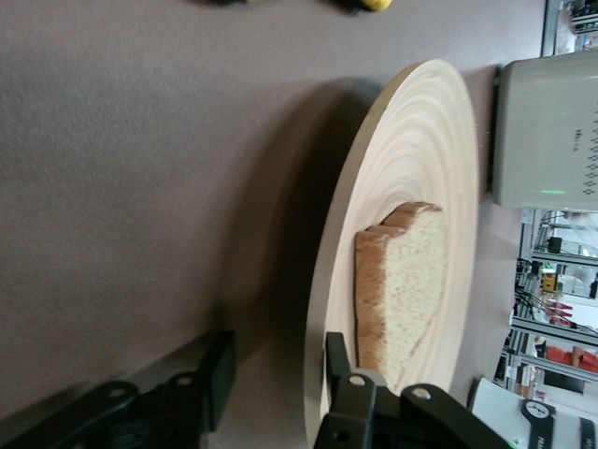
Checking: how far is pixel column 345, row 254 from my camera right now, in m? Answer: 0.195 meters.
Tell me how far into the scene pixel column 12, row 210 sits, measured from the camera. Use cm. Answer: About 9.4 centimeters from the camera.
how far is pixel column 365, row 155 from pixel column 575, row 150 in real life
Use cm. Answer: Straight line: 57.2 centimeters.
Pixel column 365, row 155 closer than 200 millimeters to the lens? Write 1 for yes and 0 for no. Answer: 1
